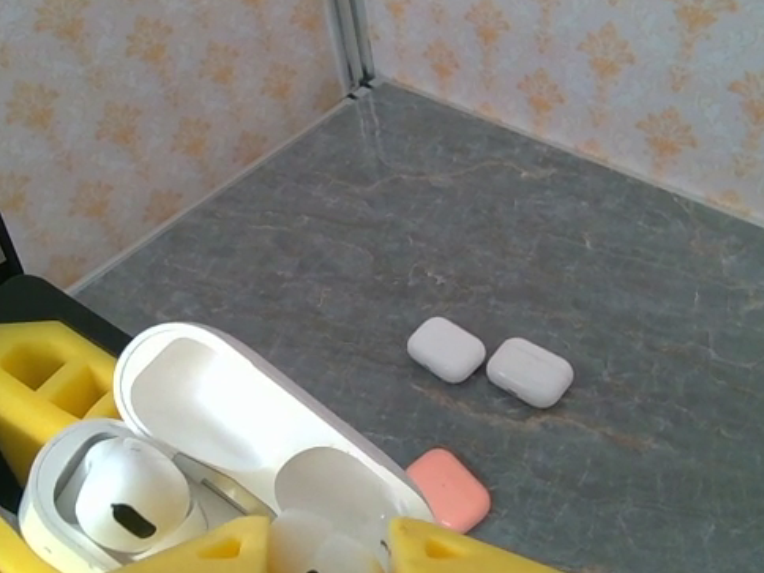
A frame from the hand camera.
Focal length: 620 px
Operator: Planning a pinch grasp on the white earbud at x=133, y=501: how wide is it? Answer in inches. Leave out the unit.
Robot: 0.6
